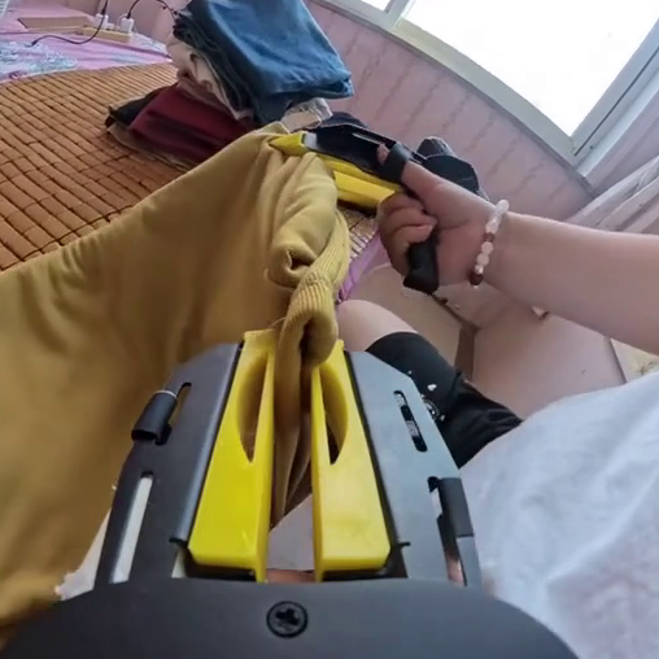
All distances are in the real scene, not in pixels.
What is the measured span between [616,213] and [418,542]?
154.2 centimetres

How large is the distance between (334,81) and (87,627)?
2.327 ft

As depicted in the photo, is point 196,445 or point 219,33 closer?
point 196,445

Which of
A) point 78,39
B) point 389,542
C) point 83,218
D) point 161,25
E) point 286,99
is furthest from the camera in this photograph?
point 161,25

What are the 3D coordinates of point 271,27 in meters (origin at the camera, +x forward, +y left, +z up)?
(0.484, 0.087, 0.509)

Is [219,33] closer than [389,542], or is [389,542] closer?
[389,542]

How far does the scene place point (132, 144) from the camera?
1.640 ft

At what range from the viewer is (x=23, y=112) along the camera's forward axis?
434 millimetres

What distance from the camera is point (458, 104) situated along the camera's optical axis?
1.280 metres

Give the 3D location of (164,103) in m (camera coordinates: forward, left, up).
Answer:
(0.467, 0.252, 0.356)

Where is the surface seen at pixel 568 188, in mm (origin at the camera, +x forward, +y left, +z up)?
(1280, -1009, 582)

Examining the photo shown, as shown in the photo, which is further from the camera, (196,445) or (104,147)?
(104,147)

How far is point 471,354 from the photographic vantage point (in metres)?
1.553

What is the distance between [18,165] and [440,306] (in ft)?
5.339

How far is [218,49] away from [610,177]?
4.999 ft

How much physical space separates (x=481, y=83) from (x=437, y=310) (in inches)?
40.32

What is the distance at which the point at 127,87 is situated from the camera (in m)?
0.652

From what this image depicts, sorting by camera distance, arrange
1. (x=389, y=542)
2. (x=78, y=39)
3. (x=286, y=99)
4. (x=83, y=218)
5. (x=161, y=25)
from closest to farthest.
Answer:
(x=389, y=542), (x=83, y=218), (x=286, y=99), (x=78, y=39), (x=161, y=25)

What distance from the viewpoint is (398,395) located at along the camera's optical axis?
9.9 centimetres

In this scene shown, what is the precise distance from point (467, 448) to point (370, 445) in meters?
0.250

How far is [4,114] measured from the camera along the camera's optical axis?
0.405 metres

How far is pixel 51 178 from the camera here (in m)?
0.381

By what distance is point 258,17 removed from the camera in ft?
1.533
